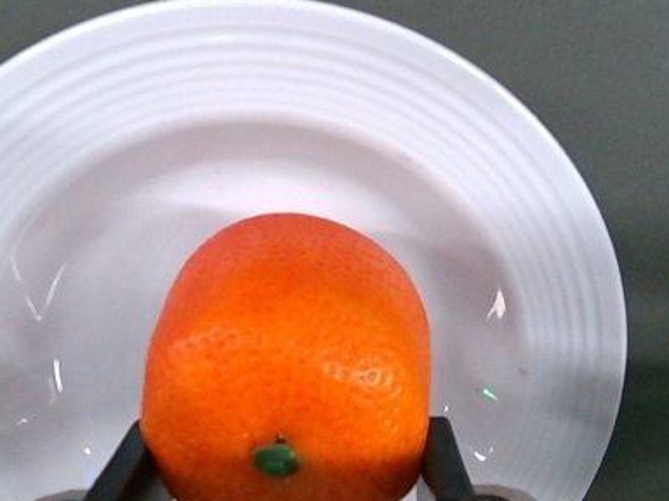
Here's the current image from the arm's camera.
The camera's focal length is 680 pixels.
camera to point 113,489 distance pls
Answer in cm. around 12.7 centimeters
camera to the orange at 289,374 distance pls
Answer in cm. around 13.0 centimeters
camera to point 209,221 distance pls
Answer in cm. around 20.5 centimeters
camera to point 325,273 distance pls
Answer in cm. around 14.4 centimeters
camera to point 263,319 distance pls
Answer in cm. around 13.4 centimeters
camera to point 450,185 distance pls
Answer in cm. around 18.9 centimeters
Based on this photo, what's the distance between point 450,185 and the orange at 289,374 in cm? around 8.3 centimeters
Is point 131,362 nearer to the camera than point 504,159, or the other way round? point 504,159
